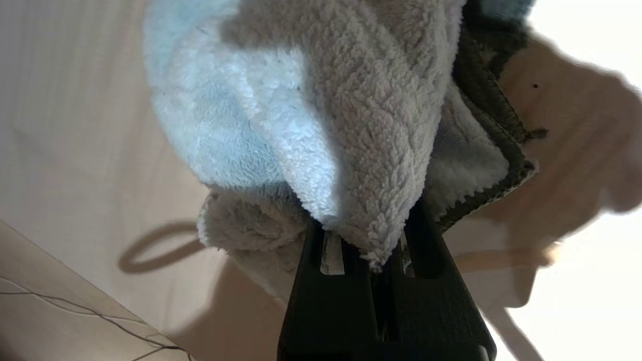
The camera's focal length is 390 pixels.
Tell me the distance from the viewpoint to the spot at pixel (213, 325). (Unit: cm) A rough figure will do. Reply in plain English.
Seen from the camera, the spot at pixel (213, 325) lies at a depth of 19 centimeters.
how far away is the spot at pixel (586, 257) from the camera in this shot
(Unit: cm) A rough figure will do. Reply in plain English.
The spot at pixel (586, 257) appears at a camera distance of 12 centimeters.
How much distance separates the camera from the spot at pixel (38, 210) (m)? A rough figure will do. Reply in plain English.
The z-distance from the camera to the spot at pixel (38, 210) is 0.21 meters.
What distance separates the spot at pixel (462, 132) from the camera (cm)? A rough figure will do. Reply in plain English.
The z-distance from the camera to the spot at pixel (462, 132) is 11 centimeters.
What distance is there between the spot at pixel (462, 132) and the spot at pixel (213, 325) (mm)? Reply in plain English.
In the real scene, the spot at pixel (462, 132) and the spot at pixel (213, 325) are separated by 152 millimeters, point to point.
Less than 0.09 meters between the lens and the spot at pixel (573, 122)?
nope
